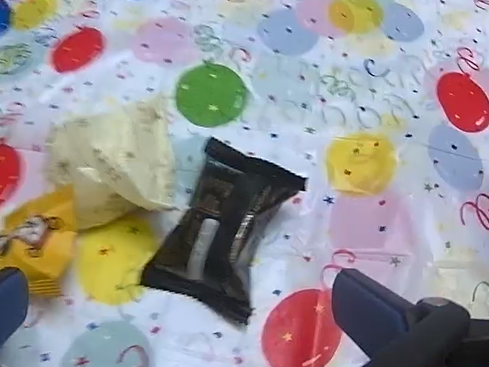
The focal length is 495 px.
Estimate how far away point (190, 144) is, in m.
0.280
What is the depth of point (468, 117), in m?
0.277
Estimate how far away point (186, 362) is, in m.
0.207
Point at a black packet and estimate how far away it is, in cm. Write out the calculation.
Pixel: (227, 229)
Edges: (194, 299), (255, 157)
Span in the image = √((255 − 194)² + (299 − 157)²) = 155 px
Physical span ≈ 7.3 cm
Distance = focal length × physical span ÷ span in the image = 495 × 7.3 ÷ 155 = 23.3 cm
